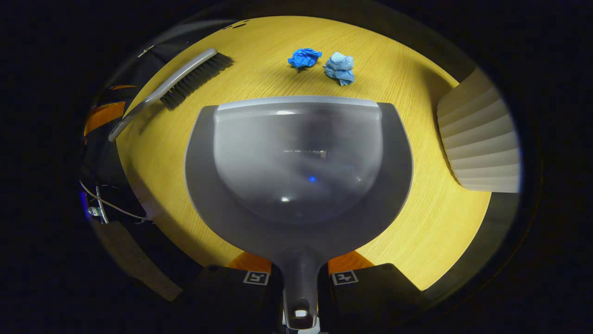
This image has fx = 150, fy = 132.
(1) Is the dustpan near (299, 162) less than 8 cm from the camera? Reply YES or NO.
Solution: NO
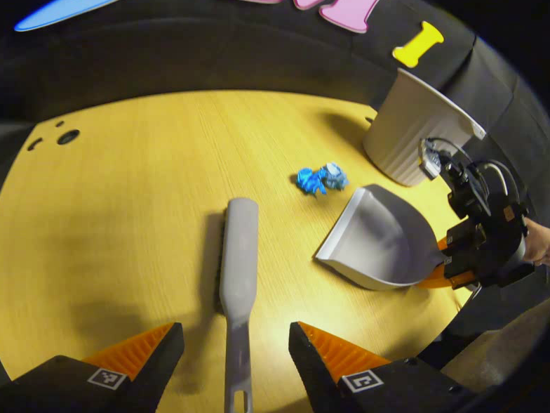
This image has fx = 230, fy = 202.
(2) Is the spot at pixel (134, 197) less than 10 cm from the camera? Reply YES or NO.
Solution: NO
